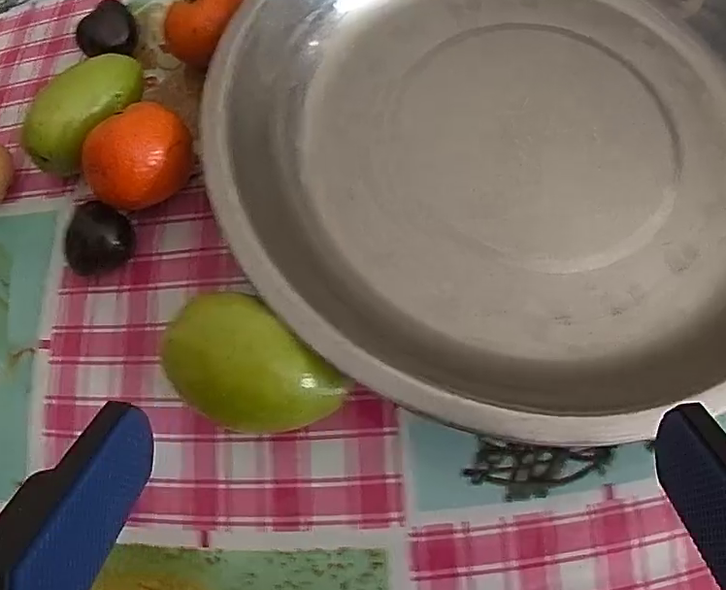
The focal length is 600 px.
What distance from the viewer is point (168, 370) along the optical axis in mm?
165

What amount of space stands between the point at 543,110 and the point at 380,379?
0.128 meters

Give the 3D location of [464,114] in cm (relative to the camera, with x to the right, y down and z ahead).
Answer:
(3.8, -6.8, 21.5)

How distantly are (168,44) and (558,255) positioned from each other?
172 mm

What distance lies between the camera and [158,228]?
209mm

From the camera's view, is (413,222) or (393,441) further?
(413,222)

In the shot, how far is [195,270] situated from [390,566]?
11.6cm

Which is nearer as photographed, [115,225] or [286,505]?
[286,505]

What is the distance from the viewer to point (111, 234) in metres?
0.192

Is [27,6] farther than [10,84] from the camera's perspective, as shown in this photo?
Yes

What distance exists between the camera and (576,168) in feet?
0.665

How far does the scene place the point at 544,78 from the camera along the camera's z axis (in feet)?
0.715

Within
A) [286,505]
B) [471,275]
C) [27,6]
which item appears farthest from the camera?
[27,6]

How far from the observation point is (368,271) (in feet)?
0.635

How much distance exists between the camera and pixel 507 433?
0.147m

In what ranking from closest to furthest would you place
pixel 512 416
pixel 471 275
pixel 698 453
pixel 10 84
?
1. pixel 698 453
2. pixel 512 416
3. pixel 471 275
4. pixel 10 84

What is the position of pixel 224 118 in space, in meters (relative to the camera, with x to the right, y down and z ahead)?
(-0.045, -0.056, 0.183)

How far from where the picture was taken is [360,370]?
15.3 cm

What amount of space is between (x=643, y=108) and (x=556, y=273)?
0.083 m

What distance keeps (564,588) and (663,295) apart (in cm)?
10.1

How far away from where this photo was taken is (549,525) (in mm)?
161

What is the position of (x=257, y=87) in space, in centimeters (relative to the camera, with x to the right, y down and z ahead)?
(-3.8, -7.3, 20.0)

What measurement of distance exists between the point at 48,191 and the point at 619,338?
224mm
